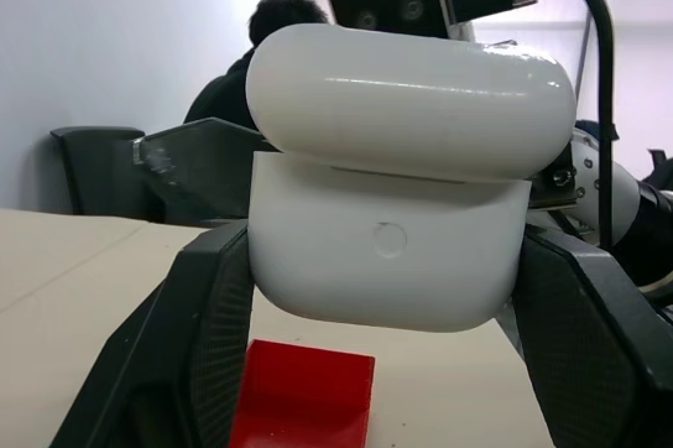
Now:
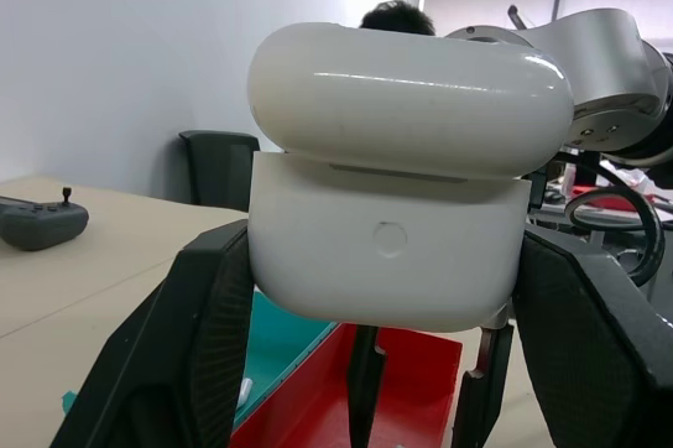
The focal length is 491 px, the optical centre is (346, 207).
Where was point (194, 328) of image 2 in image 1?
on the gripper
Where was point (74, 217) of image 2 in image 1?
out of view
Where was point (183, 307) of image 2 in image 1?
on the gripper
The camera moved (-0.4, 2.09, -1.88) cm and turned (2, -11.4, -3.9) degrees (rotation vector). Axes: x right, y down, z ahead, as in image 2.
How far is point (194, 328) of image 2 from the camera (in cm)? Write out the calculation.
Match in image 1: it moves with the camera, so can't triangulate
Depth ≈ 6.5 cm
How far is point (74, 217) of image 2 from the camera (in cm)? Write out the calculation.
Match in image 1: out of view, so can't triangulate
Depth ≈ 54.1 cm
